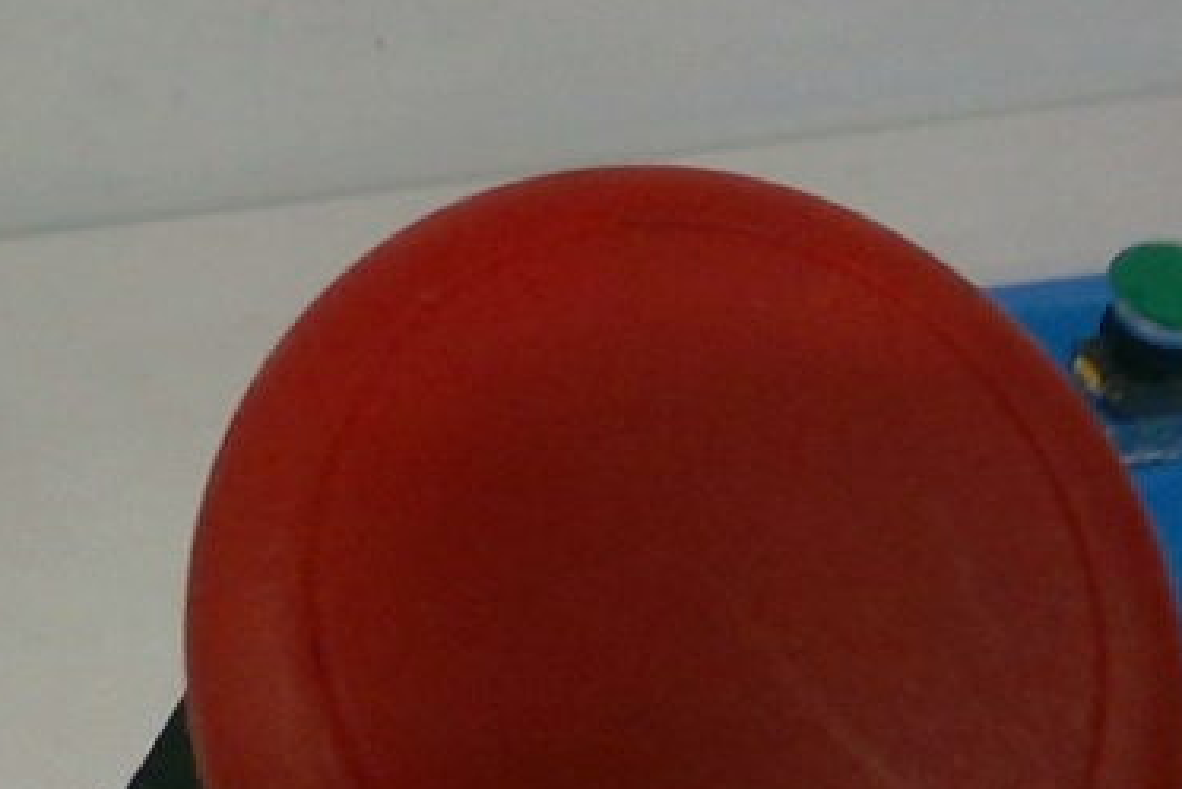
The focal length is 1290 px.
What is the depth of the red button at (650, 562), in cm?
6.8
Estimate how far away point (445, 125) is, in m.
0.611
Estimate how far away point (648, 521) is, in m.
0.069
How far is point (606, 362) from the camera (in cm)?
7.2
